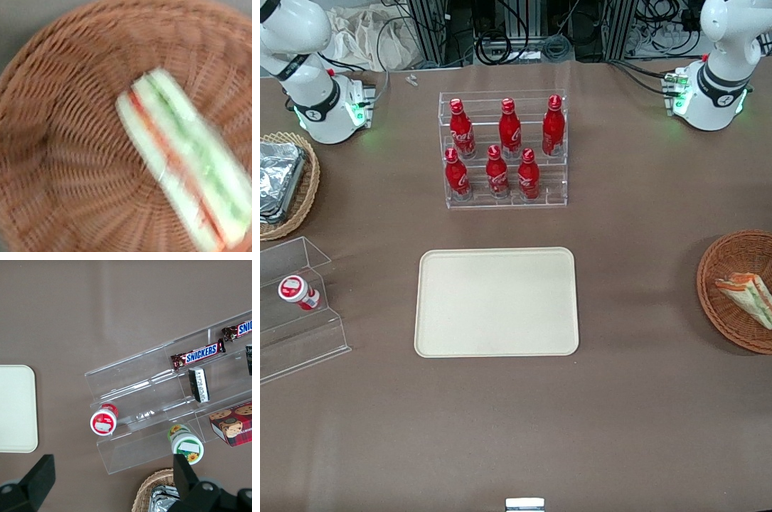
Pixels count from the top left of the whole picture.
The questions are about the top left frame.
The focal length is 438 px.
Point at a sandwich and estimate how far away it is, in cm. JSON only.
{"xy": [188, 164], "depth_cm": 29.4}
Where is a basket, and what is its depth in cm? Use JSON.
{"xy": [54, 193], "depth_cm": 40.1}
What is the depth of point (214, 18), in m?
0.31
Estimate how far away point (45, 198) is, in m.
0.40
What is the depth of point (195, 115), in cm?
32.0
